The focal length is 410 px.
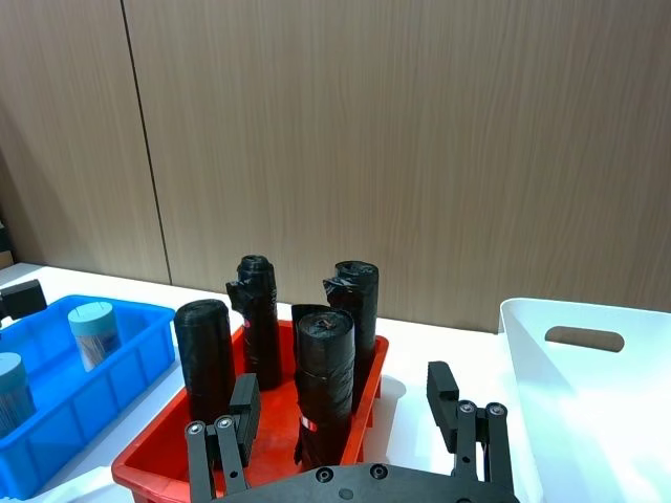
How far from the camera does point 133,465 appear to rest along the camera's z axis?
1.057ft

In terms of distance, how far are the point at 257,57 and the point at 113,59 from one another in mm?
246

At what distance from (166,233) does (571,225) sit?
63.1 centimetres

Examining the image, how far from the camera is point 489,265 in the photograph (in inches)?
22.49

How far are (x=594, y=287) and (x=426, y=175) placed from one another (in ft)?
0.869

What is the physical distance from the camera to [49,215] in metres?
0.795

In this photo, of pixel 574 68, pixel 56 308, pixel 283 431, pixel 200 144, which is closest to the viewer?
pixel 283 431

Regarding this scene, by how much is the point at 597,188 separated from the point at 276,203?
17.03 inches

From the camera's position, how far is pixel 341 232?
2.044 feet

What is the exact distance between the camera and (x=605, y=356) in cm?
45.1

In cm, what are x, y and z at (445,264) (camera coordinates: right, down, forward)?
(15.9, 1.8, 59.1)

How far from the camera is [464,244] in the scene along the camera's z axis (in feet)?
1.874

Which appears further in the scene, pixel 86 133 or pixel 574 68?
pixel 86 133

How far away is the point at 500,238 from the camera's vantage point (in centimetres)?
55.3

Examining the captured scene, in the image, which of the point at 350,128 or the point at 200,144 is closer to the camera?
the point at 350,128

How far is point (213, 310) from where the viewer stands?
1.119 feet

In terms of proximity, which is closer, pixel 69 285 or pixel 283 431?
pixel 283 431

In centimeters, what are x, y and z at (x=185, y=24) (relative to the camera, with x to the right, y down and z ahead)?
(-21.3, -32.5, 58.5)

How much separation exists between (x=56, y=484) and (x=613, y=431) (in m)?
0.549

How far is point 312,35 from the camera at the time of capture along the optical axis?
21.16 inches

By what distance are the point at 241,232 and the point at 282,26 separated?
30.9 cm

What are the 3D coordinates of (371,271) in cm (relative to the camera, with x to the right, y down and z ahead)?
(3.8, 2.0, 41.4)

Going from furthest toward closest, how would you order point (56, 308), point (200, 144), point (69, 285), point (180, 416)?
point (69, 285) > point (200, 144) > point (56, 308) > point (180, 416)
